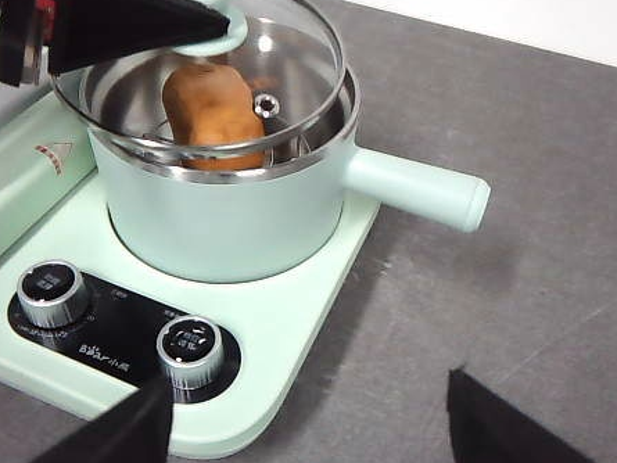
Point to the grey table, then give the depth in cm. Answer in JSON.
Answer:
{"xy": [603, 289], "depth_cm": 46.8}

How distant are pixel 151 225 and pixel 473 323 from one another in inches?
9.12

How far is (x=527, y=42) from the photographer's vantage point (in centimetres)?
72.6

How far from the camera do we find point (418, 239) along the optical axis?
0.493 m

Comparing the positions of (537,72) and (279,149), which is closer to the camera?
(279,149)

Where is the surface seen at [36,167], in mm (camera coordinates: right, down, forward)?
(-169, -40, 392)

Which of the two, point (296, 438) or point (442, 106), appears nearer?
point (296, 438)

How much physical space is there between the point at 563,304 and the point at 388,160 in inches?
7.46

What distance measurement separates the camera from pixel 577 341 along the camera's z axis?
0.432 m

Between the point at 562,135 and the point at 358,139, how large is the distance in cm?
19.8

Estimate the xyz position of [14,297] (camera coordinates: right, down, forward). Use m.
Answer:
(-0.165, 0.037, 0.353)

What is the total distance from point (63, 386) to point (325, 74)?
230mm

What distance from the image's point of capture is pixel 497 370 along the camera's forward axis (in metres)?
0.412

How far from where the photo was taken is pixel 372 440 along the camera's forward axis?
372 mm

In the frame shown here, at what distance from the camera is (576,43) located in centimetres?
70.5

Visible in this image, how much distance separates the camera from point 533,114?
24.56 inches

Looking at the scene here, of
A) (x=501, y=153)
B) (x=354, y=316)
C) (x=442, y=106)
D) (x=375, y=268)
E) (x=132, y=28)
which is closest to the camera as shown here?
(x=132, y=28)

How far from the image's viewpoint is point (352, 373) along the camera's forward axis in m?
0.404
